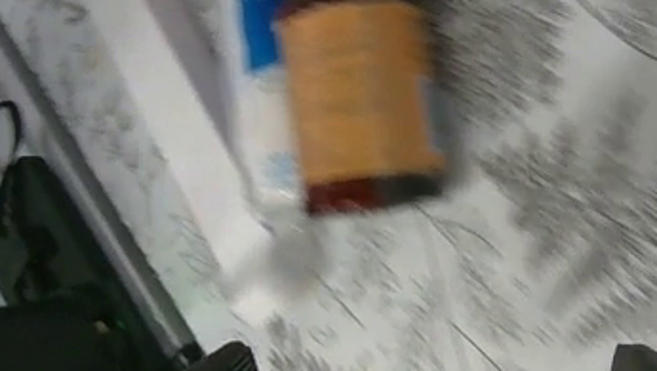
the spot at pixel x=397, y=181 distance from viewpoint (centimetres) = 23.1
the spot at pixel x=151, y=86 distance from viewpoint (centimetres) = 32.5
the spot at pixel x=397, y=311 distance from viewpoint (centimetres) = 27.8
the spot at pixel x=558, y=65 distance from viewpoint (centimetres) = 23.6
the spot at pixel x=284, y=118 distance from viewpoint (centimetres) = 27.1
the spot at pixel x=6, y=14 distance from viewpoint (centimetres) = 42.8
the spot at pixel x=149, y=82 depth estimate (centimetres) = 32.6
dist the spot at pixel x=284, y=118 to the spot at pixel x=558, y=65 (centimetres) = 8.9
